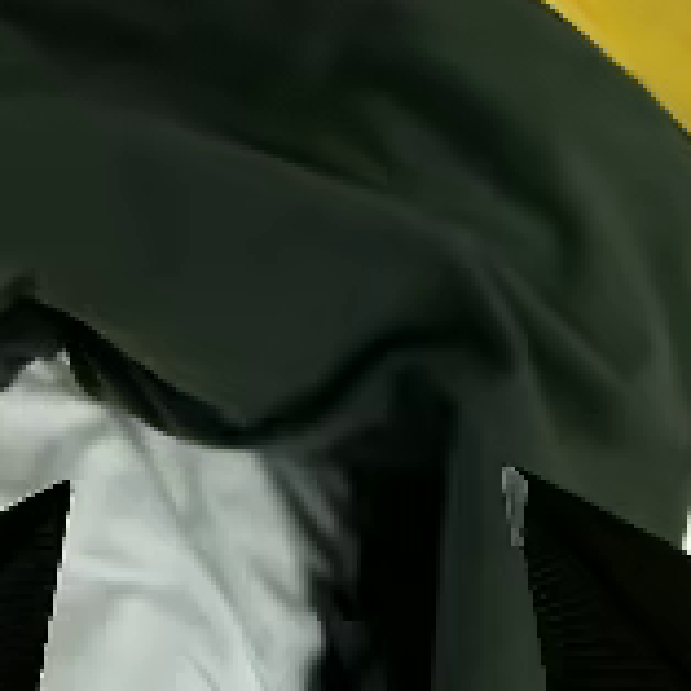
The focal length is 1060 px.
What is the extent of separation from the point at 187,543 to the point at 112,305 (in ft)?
0.258

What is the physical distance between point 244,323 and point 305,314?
0.061ft

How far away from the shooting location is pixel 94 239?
0.998ft

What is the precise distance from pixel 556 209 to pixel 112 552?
0.174 meters

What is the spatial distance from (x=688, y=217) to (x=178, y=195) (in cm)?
16.4

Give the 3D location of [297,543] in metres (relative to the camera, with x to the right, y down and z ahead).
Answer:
(-0.015, 0.063, 0.334)

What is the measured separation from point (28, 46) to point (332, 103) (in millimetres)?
92

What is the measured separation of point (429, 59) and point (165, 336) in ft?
0.381

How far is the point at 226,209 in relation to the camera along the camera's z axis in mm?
310

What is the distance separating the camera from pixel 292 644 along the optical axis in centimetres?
33.4

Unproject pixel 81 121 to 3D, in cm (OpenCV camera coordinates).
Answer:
(-7.7, -6.6, 30.5)

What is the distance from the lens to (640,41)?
350 millimetres

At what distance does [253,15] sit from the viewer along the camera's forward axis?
32.0 cm

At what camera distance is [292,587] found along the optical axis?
1.095ft

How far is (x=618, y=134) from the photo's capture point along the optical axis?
33.9cm

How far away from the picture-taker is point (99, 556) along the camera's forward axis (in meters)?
0.325

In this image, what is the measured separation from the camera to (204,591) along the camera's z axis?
33.0 cm

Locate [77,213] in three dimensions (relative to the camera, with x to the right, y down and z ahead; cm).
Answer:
(-7.8, -3.8, 30.3)
